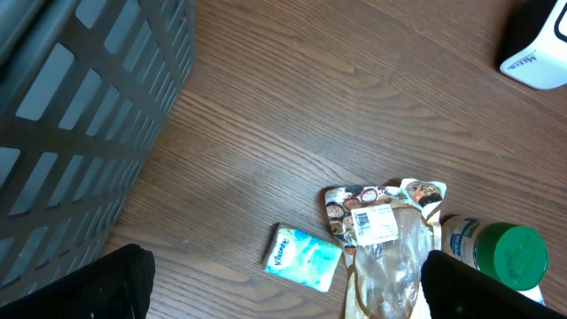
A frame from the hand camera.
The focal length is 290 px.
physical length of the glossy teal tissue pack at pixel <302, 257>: 0.07m.
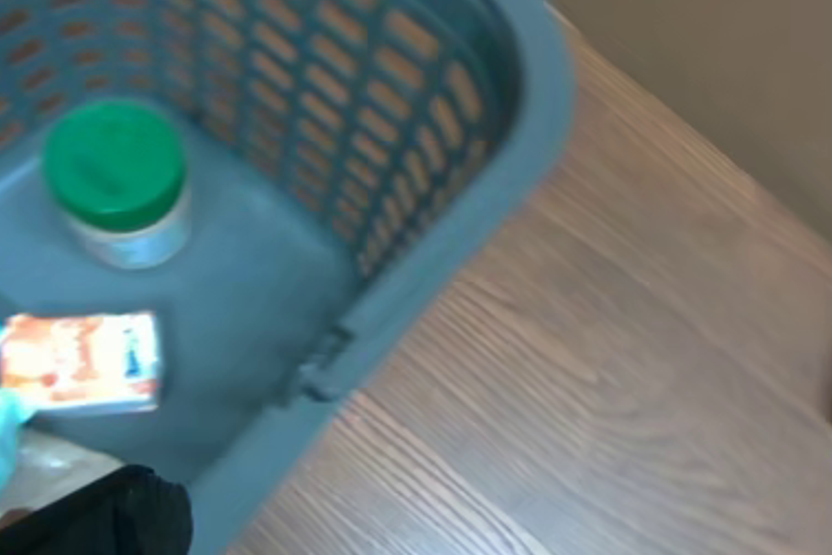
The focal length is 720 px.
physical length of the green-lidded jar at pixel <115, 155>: 0.10m.
